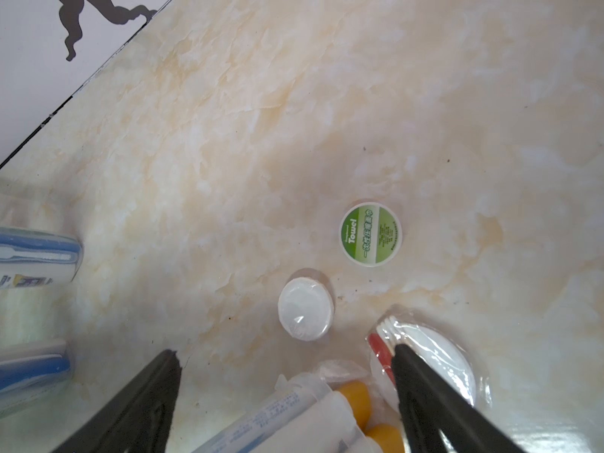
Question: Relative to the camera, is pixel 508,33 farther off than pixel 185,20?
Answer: No

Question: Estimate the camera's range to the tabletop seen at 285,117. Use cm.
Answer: 26.0 cm

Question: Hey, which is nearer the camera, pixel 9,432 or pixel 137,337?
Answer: Pixel 137,337

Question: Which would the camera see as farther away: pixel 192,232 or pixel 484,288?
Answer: Pixel 192,232

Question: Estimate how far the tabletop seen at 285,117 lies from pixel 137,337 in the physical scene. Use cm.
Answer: 28.9 cm

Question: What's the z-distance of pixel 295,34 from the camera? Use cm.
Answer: 27.3 cm

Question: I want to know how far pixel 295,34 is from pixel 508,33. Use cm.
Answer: 19.0 cm

